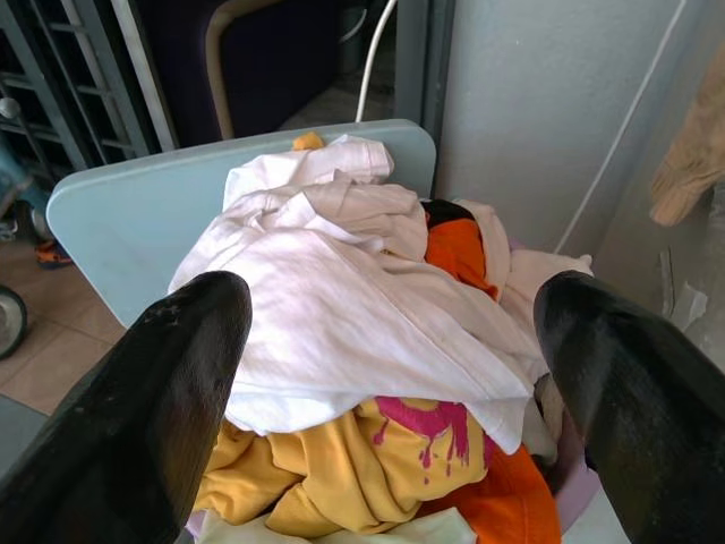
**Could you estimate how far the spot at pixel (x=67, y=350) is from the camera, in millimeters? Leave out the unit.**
1037

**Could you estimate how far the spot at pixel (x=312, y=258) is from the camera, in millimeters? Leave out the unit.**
232

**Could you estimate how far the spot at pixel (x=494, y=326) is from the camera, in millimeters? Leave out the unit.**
263

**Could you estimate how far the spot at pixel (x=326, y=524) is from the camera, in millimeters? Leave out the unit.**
230

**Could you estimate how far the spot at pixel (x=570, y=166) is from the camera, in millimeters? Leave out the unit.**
829

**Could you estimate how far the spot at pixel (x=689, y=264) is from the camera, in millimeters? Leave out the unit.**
335

